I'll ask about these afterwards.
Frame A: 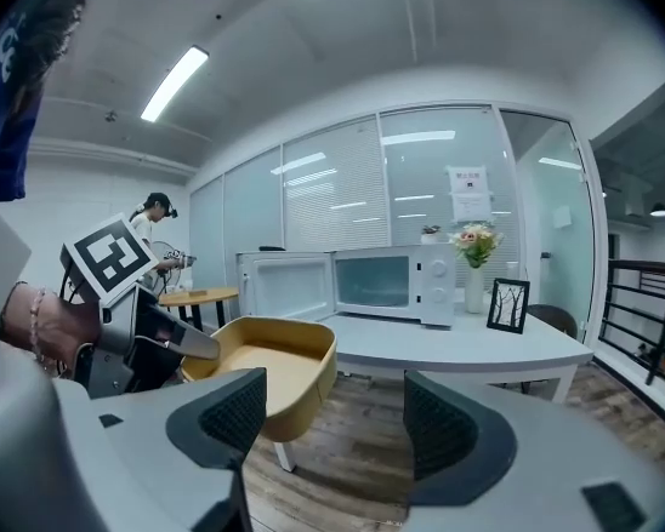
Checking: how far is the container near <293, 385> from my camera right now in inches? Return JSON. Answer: {"value_in": 6.1}
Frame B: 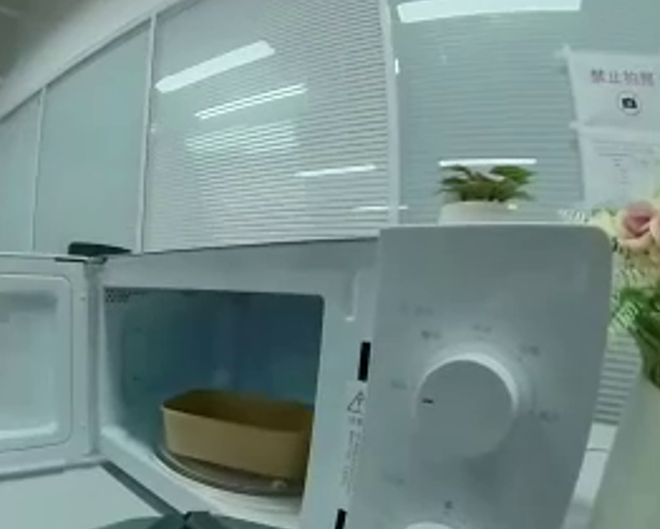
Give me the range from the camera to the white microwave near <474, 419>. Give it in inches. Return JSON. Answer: {"value_in": 5.6}
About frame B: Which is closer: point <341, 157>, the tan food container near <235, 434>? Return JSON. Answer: {"value": "tan food container near <235, 434>"}
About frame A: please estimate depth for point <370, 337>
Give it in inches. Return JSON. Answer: {"value_in": 19.1}
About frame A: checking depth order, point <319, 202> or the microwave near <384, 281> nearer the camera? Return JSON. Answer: {"value": "microwave near <384, 281>"}
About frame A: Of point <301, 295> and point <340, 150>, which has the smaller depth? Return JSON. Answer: {"value": "point <301, 295>"}
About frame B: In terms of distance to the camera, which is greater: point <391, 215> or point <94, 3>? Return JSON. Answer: {"value": "point <94, 3>"}
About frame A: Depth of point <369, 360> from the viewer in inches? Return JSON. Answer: {"value_in": 15.0}
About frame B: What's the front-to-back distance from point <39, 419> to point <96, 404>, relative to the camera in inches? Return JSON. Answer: {"value_in": 1.9}
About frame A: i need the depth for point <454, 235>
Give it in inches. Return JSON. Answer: {"value_in": 24.8}
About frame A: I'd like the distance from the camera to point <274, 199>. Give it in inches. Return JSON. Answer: {"value_in": 77.3}
